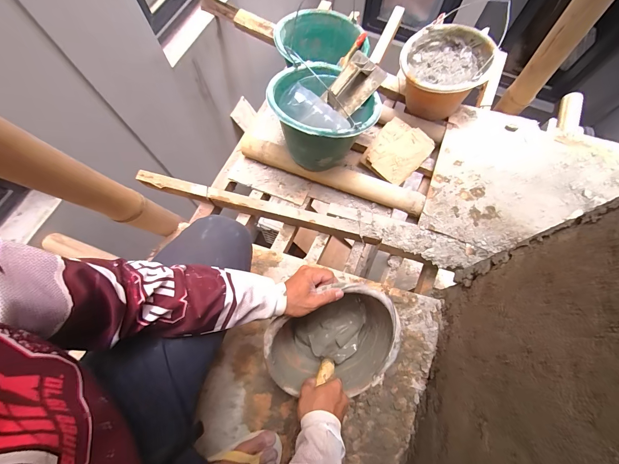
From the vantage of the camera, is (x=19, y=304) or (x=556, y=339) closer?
(x=19, y=304)

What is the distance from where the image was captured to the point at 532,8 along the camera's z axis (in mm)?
1619

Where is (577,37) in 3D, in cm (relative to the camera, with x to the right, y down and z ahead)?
(62.8, -45.6, 64.2)

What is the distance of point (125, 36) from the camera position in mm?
933

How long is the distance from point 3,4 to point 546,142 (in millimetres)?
1376

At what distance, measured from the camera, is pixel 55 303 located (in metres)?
0.280

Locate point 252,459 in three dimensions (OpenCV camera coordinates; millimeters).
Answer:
(-116, 465, 575)

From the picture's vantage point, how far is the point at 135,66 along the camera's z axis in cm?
99.6

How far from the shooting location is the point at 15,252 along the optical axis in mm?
269

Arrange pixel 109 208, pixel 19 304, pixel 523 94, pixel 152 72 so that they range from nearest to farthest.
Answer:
pixel 19 304
pixel 109 208
pixel 523 94
pixel 152 72

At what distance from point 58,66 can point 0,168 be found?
24.82 inches

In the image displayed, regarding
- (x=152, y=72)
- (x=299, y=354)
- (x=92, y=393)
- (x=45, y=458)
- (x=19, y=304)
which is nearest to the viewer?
(x=45, y=458)

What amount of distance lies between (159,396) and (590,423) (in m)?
0.511

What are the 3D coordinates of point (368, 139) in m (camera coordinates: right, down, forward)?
(0.181, -0.286, 0.857)

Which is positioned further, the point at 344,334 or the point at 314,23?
the point at 314,23

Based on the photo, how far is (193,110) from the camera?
1341 millimetres

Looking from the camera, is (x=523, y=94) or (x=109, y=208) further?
(x=523, y=94)

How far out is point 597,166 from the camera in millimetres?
761

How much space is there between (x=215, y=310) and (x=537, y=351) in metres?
0.437

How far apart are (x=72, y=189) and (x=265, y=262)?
0.431 metres

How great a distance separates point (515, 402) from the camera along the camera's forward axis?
1.162 feet

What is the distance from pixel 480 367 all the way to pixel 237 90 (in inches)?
62.74

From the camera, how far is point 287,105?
0.685 m
